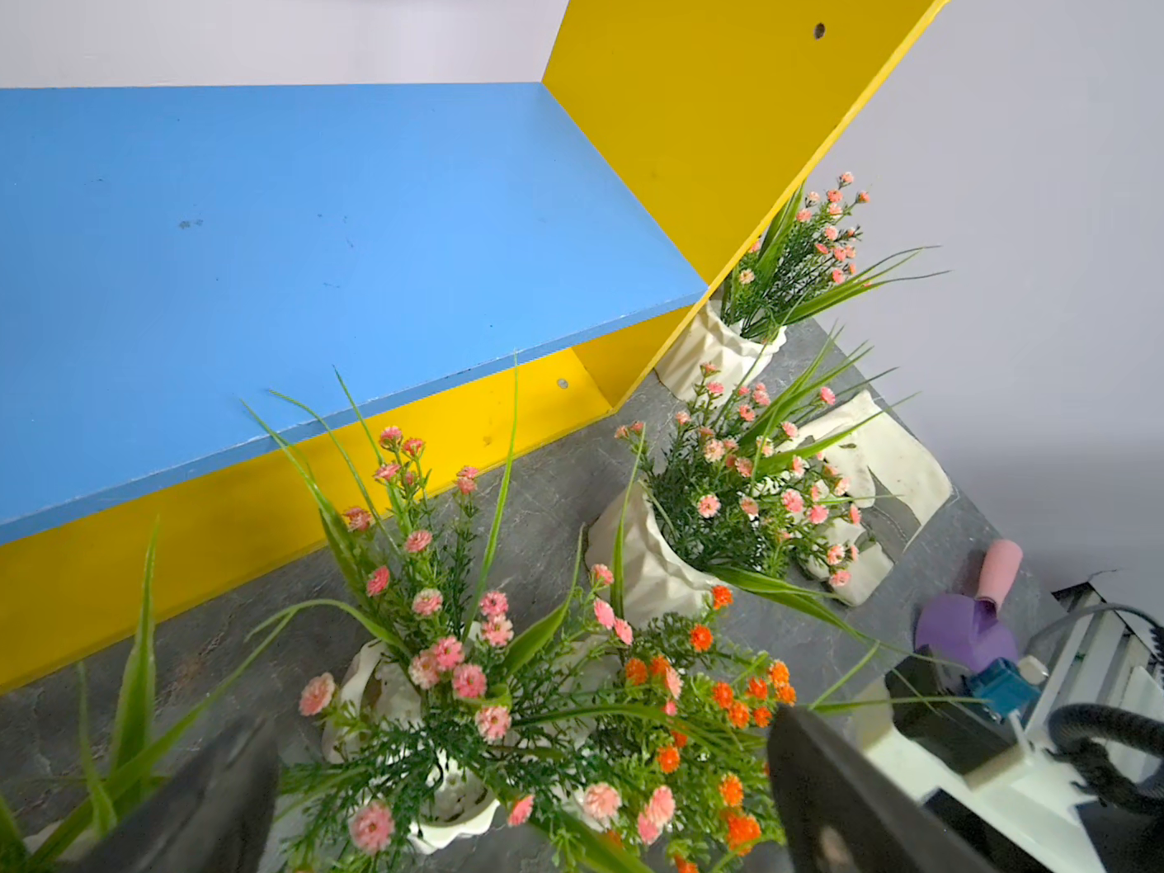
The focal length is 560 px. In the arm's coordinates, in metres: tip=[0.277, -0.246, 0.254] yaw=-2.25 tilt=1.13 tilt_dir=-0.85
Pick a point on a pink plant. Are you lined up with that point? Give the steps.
Pink plant: pixel (371, 825)
Where the gripper would land if lowered straight down: (408, 797)
Error right in the picture ~ -0.012 m
Error up in the picture ~ -0.007 m
Picture right, in the arm's axes = (cos(yaw), sin(yaw)) = (cos(-2.25), sin(-2.25)) = (-0.628, -0.778)
Picture up, in the arm's axes = (-sin(yaw), cos(yaw)) = (0.778, -0.628)
Move = error right * picture right + error up * picture up = -0.012 * (-0.628, -0.778) + (-0.007) * (0.778, -0.628) = (0.002, 0.014) m
Goal = tip + move = (0.277, -0.246) + (0.002, 0.014) = (0.279, -0.232) m
Distance to move = sqrt(0.002**2 + 0.014**2) = 0.014 m
Lined up (within 0.02 m)? 0.014 < 0.02, so yes
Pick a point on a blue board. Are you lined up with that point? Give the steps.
Blue board: pixel (20, 279)
Where the gripper would land if lowered straight down: (408, 797)
Error right in the picture ~ -0.165 m
Error up in the picture ~ 0.152 m
Picture right, in the arm's axes = (cos(yaw), sin(yaw)) = (cos(-2.25), sin(-2.25)) = (-0.628, -0.778)
Picture up, in the arm's axes = (-sin(yaw), cos(yaw)) = (0.778, -0.628)
Move = error right * picture right + error up * picture up = -0.165 * (-0.628, -0.778) + 0.152 * (0.778, -0.628) = (0.222, 0.033) m
Goal = tip + move = (0.277, -0.246) + (0.222, 0.033) = (0.499, -0.213) m
Distance to move = sqrt(0.222**2 + 0.033**2) = 0.224 m
Lined up (within 0.02 m)? 0.224 >= 0.02, so no
